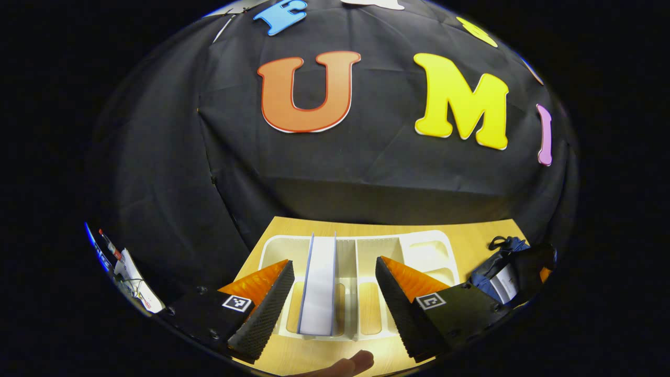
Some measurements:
Depth to pixel [227, 128], please.
1: 41.9 centimeters
2: 14.8 centimeters
3: 24.9 centimeters
Answer:
1
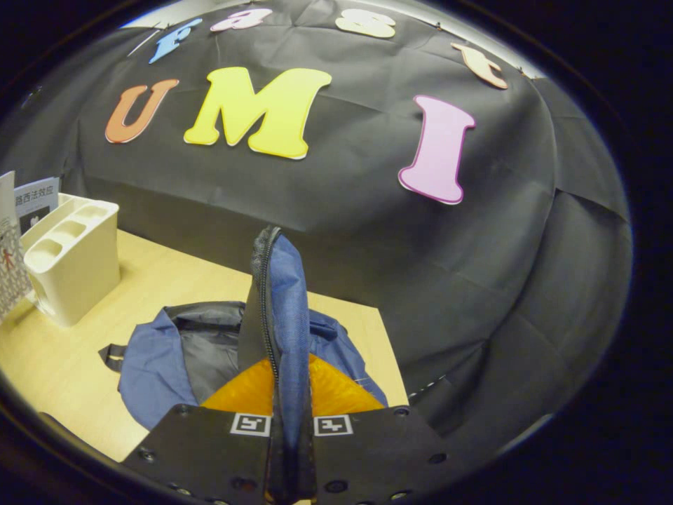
Depth to pixel [483, 326], please.
1: 55.1 centimeters
2: 30.0 centimeters
Answer:
1
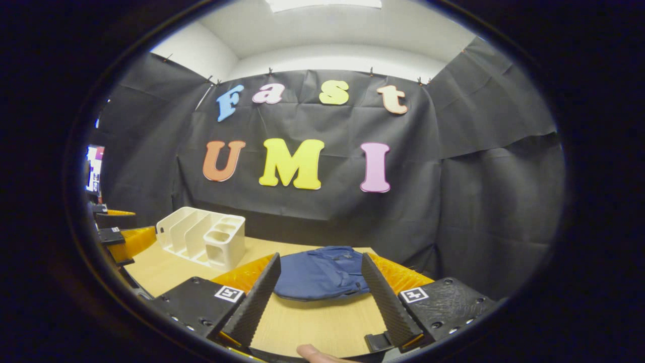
Depth to pixel [235, 198], please.
1: 47.9 centimeters
2: 87.9 centimeters
Answer:
2
